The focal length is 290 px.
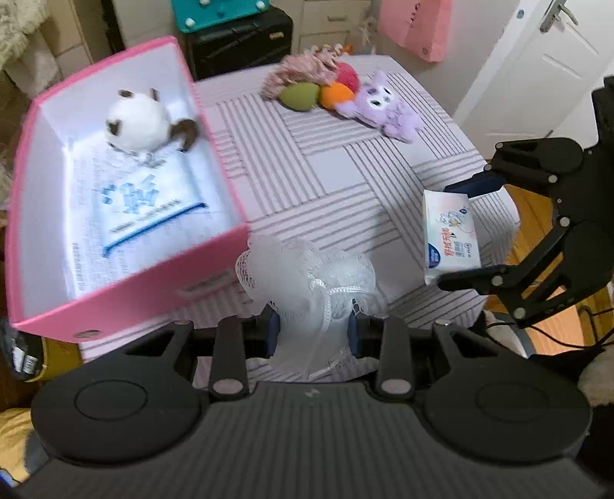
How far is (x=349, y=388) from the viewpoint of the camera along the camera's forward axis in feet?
0.186

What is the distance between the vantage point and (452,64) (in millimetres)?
765

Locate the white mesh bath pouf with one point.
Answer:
(307,276)

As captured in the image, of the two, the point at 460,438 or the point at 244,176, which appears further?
the point at 244,176

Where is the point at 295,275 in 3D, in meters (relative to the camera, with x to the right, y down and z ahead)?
(-0.006, 0.017, 0.128)

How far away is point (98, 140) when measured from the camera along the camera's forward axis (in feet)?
0.976

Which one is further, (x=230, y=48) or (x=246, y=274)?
(x=230, y=48)

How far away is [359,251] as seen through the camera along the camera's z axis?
28.7cm

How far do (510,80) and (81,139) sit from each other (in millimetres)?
1215

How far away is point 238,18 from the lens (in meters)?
0.677

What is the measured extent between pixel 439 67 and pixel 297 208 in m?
0.920

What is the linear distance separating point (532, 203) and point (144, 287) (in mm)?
1698

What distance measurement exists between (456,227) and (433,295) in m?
0.106

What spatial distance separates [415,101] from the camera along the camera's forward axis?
1.338 feet

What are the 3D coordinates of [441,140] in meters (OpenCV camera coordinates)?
(0.197, -0.143, 0.377)

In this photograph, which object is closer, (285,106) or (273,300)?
(273,300)

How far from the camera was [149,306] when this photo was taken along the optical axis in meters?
0.197

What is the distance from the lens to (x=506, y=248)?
1.038 feet

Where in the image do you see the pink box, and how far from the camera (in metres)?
(115, 296), 0.150 metres
